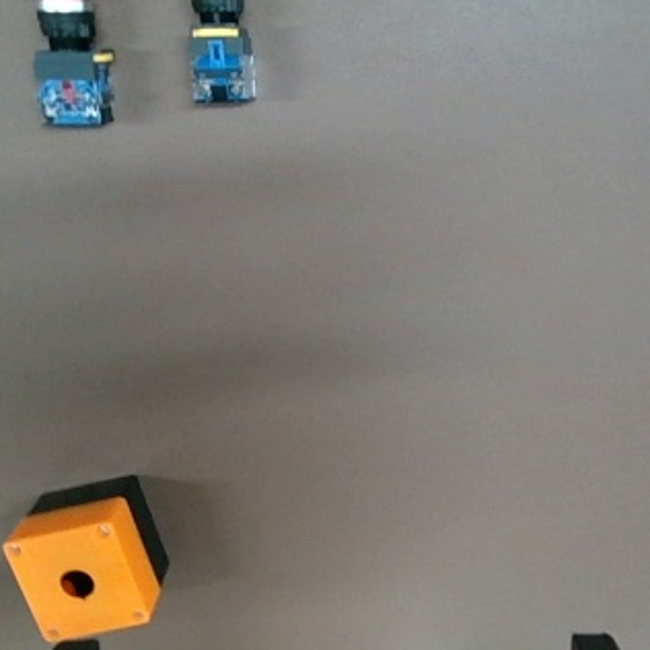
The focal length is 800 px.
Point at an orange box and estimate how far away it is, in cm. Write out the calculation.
Pixel: (85, 554)
Opposite edges: (15, 577), (161, 543)
Span in pixels = sqrt((161 - 15)**2 + (577 - 543)**2) = 150 px
Real span ~ 9.3 cm
Distance = focal length * real span / span in pixels = 800 * 9.3 / 150 = 49.6 cm
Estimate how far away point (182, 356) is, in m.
0.518
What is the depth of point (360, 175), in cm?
48.2
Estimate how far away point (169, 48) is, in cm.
45.2
